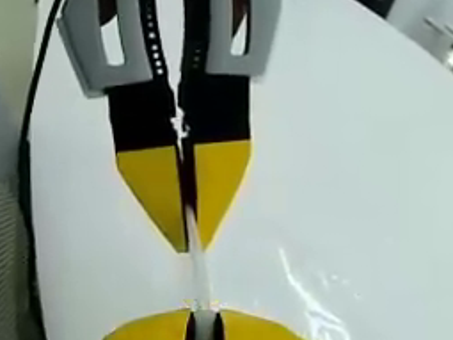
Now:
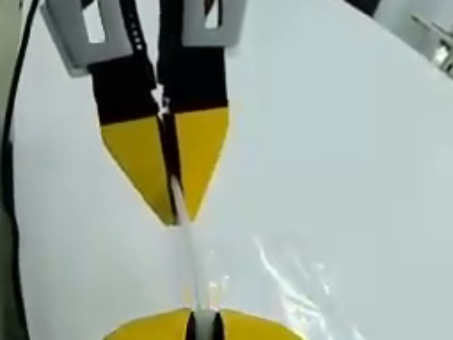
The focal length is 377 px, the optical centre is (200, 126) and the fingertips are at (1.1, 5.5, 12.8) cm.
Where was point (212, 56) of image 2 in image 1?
[236, 84]
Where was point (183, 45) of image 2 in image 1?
[207, 72]
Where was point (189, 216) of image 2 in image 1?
[201, 245]
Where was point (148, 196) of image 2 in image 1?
[161, 223]
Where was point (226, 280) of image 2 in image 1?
[228, 279]
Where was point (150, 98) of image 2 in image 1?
[168, 126]
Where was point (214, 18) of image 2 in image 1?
[240, 44]
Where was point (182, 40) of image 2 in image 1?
[206, 66]
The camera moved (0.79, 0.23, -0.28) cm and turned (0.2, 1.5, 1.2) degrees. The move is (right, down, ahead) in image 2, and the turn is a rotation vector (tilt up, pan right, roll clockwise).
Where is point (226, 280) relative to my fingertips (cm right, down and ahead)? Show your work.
In image 1: (228, 279)
Lens distortion: too large to triangulate
Estimated depth: about 25.5 cm
Right of the camera: about 1.9 cm
Down from the camera: about 11.1 cm
From the fingertips = (right, down, depth) - fingertips = (1.9, 11.1, 25.5) - (1.1, 5.5, 12.8) = (0.8, 5.6, 12.7) cm
Would the fingertips close on that exact spot? no
